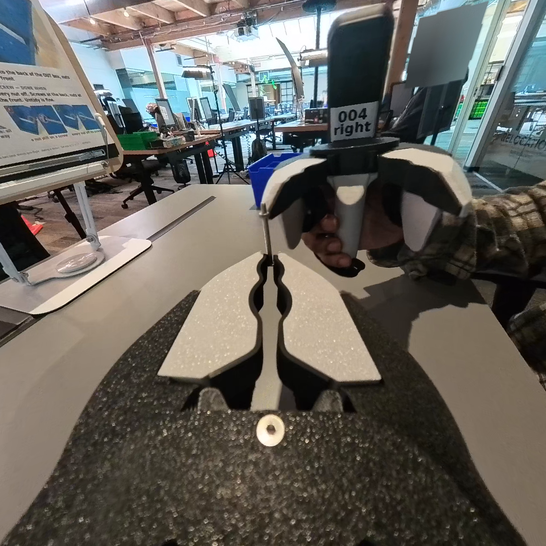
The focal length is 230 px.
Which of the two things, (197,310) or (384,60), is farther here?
(384,60)

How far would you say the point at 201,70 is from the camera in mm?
2527

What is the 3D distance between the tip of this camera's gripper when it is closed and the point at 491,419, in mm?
228

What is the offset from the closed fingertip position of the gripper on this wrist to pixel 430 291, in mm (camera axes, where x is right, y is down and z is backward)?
(220, 36, -176)

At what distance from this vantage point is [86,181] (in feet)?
11.926

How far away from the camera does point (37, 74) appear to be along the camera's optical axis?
1.070 feet

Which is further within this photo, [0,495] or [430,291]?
[430,291]

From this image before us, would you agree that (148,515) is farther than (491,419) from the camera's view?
No

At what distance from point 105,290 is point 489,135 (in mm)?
4592

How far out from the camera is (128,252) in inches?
17.85

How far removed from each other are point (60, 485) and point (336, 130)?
0.854 feet

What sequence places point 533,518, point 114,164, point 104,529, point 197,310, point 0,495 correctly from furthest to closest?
point 114,164 → point 0,495 → point 533,518 → point 197,310 → point 104,529

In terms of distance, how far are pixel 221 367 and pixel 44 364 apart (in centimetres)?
31.8

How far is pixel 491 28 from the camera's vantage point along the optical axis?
3.185 metres

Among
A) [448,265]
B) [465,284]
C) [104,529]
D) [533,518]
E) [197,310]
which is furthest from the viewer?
[465,284]

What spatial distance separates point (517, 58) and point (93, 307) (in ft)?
15.214

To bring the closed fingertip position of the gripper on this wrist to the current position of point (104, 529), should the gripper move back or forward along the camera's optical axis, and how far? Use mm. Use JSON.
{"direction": "back", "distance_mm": 107}

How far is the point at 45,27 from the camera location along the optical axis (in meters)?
0.338

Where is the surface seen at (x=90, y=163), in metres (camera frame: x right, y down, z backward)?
(-0.310, -0.186, -0.388)

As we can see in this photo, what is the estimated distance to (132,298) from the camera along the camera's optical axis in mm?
344

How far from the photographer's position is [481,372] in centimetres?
22.1

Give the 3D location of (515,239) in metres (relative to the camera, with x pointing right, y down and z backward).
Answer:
(0.298, -0.041, -0.282)

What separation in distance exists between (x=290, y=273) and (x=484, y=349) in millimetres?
266

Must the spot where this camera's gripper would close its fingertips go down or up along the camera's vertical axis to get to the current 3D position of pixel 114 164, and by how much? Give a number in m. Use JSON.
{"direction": "up", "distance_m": 0.195}

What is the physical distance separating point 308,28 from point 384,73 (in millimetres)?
7120

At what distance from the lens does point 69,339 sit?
28.6 cm

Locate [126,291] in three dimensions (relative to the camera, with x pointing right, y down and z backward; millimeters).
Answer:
(-230, 28, -360)
